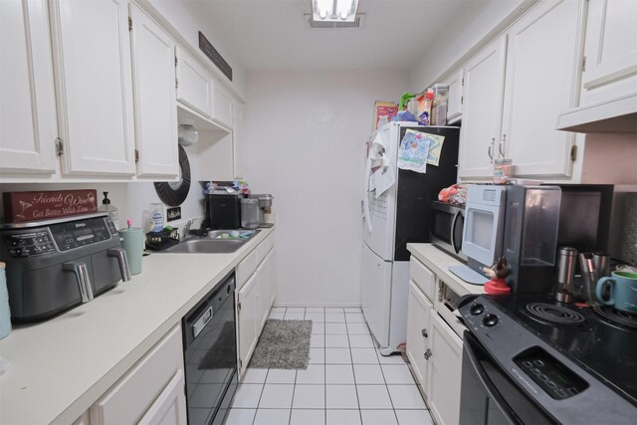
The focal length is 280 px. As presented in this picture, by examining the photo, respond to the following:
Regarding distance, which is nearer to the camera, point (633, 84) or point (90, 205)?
point (633, 84)

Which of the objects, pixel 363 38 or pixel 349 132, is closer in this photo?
pixel 363 38

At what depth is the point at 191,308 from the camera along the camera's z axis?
1048 millimetres

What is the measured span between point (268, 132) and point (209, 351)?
2223mm

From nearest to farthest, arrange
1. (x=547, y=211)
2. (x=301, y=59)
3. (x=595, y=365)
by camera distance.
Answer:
(x=595, y=365), (x=547, y=211), (x=301, y=59)

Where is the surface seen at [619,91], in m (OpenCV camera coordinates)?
(0.90, -0.36, 0.84)

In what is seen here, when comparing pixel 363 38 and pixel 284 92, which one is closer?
pixel 363 38

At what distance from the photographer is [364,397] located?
1.79 metres

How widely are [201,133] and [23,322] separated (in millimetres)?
1979

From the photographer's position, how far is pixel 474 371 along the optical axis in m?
0.94

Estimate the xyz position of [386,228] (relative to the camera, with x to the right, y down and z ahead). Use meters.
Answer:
(0.52, 0.12, 2.11)

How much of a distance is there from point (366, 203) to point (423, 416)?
155 centimetres

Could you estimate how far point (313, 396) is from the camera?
1786 millimetres

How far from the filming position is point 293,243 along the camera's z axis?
305cm

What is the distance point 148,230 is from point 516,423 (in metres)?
1.98

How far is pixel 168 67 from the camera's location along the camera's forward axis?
1.48m

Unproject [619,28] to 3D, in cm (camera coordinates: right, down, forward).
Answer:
(94, -57, 87)

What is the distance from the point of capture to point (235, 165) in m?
2.60

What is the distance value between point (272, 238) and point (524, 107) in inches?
87.9

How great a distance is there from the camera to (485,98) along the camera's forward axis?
1.64 m

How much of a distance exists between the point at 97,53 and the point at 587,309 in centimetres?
195

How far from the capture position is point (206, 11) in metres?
1.86

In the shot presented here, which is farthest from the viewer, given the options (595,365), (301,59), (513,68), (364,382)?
(301,59)
